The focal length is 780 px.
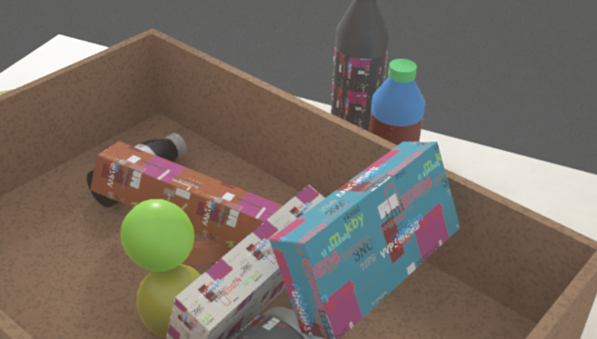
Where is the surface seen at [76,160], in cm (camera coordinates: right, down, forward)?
(-27.1, -1.2, 94.7)

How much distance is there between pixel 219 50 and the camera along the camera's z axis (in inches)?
114.96

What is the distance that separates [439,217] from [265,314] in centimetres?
17.9

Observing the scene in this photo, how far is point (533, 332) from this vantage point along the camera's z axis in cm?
59.6

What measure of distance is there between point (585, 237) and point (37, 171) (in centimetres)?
60.8

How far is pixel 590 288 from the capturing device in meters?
0.666

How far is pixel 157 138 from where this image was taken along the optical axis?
98.8 cm

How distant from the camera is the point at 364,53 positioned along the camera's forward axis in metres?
0.920

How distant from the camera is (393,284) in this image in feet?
2.157

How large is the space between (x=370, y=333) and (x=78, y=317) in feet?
0.924

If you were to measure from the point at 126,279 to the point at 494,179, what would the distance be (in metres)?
0.452

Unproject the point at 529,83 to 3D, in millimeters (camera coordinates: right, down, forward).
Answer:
(831, -311, 2796)

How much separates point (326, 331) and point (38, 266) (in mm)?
348

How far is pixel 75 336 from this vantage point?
2.392ft

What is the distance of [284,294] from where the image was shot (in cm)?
77.9

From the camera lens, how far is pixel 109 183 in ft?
2.615

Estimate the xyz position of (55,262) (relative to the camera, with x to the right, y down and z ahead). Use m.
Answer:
(-0.252, 0.096, 0.806)
